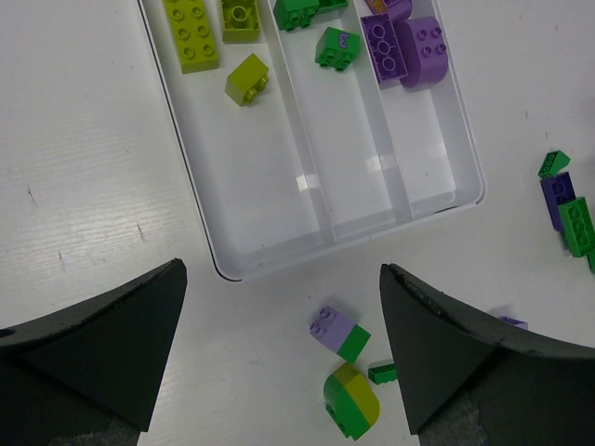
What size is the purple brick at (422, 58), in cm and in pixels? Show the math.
Real span ≈ 5.9 cm
Endpoints: (417, 18), (426, 82)
Span in pixels = √((426 - 417)² + (82 - 18)²) = 65 px
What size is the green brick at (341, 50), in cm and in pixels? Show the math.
Real span ≈ 3.7 cm
Endpoints: (317, 44), (356, 55)
Span in pixels = √((356 - 317)² + (55 - 44)²) = 41 px
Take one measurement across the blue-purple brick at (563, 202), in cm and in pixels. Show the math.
Real span ≈ 3.1 cm
Endpoints: (548, 207), (574, 199)
Span in pixels = √((574 - 548)² + (207 - 199)²) = 27 px
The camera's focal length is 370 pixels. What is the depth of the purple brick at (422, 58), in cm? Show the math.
Depth = focal length × real span / span in pixels = 370 × 5.9 / 65 = 33.6 cm
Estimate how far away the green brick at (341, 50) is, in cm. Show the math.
Depth = focal length × real span / span in pixels = 370 × 3.7 / 41 = 33.4 cm
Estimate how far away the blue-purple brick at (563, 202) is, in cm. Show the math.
Depth = focal length × real span / span in pixels = 370 × 3.1 / 27 = 42.5 cm
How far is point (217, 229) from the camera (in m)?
0.320
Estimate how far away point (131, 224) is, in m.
0.306
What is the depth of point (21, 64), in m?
0.288
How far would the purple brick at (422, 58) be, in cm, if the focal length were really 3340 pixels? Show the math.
Depth = focal length × real span / span in pixels = 3340 × 5.9 / 65 = 303.2 cm
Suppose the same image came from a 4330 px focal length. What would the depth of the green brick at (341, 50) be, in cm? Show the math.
Depth = focal length × real span / span in pixels = 4330 × 3.7 / 41 = 390.8 cm
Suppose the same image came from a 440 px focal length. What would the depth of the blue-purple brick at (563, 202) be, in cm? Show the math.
Depth = focal length × real span / span in pixels = 440 × 3.1 / 27 = 50.5 cm
